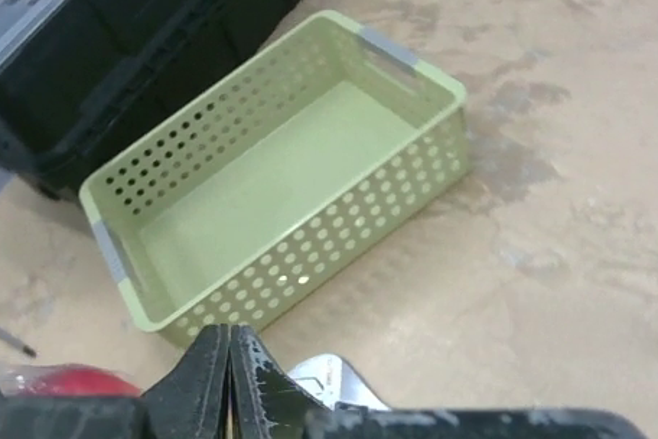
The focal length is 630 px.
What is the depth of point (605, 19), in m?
0.55
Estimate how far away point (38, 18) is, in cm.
56.3
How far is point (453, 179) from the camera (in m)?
0.50
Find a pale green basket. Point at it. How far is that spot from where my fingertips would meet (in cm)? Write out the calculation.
Where the fingertips would meet: pixel (227, 336), depth: about 14.6 cm
Pale green basket: pixel (259, 191), depth: about 60.1 cm
Forward = object depth - fingertip depth = 60.1 - 14.6 = 45.5 cm
Right of the fingertips: about 2.3 cm
Down from the fingertips: about -2.6 cm
Straight-line distance = sqrt(forward^2 + right^2 + down^2) = sqrt(45.5^2 + 2.3^2 + (-2.6)^2) = 45.6 cm
